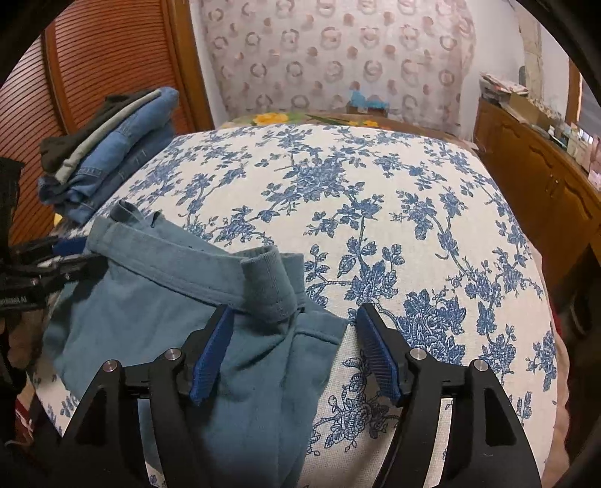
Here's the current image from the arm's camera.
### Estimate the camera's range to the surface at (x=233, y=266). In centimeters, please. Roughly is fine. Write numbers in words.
Twelve centimetres

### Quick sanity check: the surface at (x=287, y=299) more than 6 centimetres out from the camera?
Yes

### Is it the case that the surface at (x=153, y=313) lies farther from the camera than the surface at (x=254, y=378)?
Yes

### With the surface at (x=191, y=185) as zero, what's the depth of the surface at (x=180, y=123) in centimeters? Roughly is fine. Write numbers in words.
Seventy-nine centimetres

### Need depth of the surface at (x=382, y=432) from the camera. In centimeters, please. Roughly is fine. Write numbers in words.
Eight centimetres

